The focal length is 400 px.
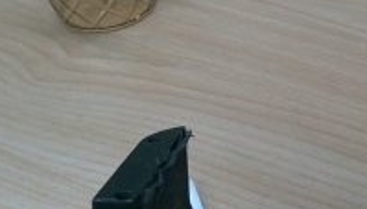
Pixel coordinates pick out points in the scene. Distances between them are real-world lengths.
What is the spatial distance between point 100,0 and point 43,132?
3.75 inches

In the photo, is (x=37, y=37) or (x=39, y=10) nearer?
(x=37, y=37)

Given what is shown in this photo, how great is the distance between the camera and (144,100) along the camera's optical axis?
234 mm

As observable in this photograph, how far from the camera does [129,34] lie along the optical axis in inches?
11.06

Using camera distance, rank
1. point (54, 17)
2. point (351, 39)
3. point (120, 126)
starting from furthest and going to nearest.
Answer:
point (54, 17) > point (351, 39) > point (120, 126)

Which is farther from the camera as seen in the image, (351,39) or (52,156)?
(351,39)

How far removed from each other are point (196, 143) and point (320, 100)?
7.2 centimetres

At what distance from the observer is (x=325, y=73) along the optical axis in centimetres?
22.7

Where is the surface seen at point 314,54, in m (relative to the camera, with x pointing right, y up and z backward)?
(0.081, 0.031, -0.240)

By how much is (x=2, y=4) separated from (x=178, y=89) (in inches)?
6.67

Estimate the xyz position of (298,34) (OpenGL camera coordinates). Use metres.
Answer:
(0.075, 0.046, -0.257)

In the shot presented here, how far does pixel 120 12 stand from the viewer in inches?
11.07

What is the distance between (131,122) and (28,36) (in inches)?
4.58

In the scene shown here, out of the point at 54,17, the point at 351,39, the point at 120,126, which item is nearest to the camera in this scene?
the point at 120,126

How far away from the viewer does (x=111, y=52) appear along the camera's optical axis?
26.9 cm

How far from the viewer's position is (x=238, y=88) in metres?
0.23

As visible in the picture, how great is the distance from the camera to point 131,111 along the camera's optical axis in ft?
0.75

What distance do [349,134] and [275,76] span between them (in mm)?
58

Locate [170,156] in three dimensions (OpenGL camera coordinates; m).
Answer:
(-0.003, -0.012, -0.092)

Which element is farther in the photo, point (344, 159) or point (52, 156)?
point (52, 156)

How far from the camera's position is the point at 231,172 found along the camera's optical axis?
0.620ft

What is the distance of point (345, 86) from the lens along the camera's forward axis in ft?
0.71

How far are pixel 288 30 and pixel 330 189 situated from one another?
4.88 inches
